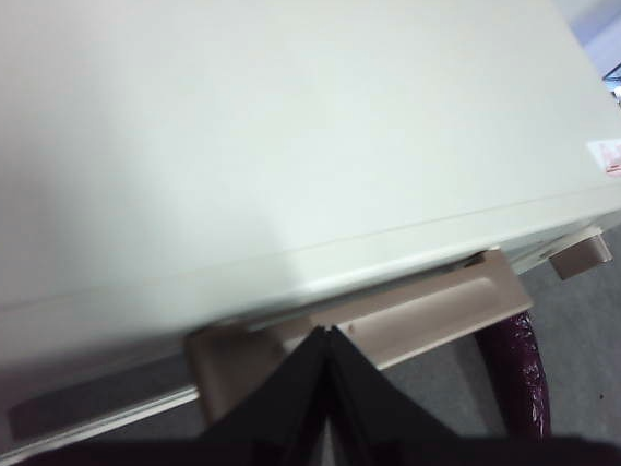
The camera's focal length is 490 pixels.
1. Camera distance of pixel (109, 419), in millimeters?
237 mm
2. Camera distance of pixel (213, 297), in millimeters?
123 mm
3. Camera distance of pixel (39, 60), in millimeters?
131 mm
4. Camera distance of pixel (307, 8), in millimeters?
192 mm
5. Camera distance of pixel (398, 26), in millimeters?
215 mm
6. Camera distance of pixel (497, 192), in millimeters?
192 mm
